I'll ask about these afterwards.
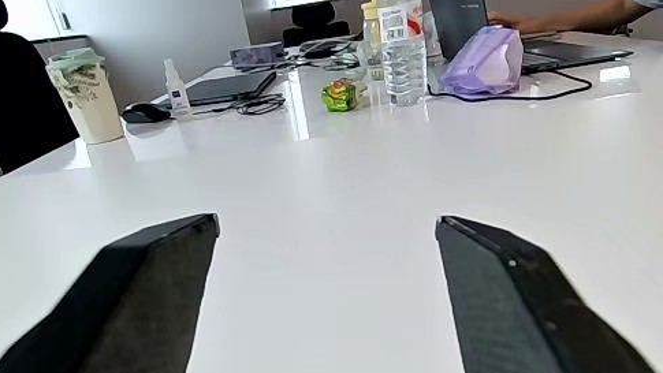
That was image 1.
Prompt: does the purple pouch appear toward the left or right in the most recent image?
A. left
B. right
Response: B

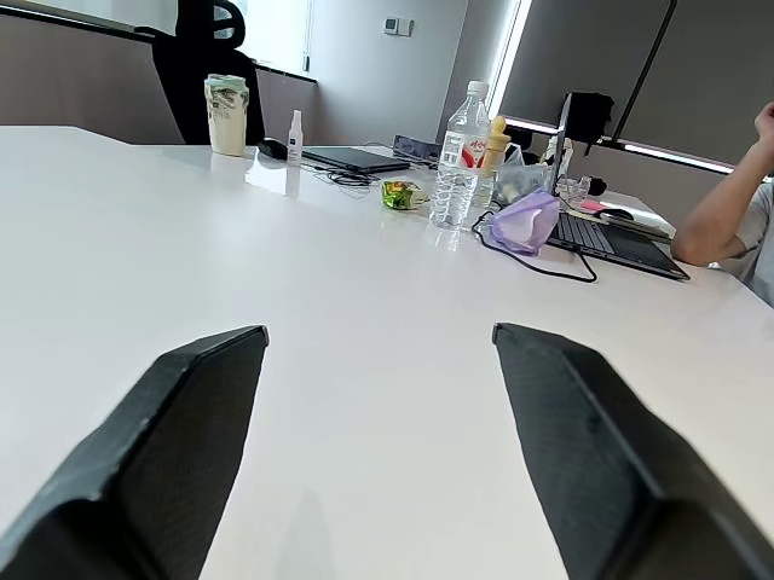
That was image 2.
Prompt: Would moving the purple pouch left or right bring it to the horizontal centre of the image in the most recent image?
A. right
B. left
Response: B

